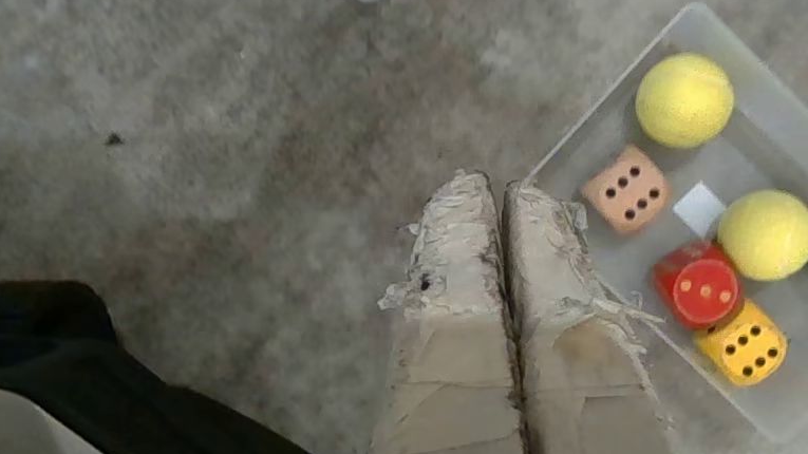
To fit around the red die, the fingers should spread 52mm.
